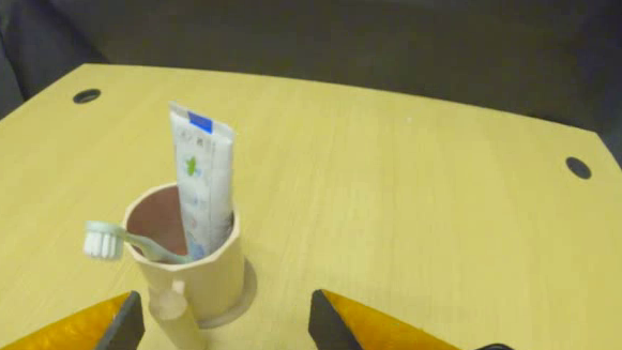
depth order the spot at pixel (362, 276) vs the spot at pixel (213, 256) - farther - the spot at pixel (362, 276)
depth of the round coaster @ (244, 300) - 0.233 m
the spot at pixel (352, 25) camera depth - 0.435 m
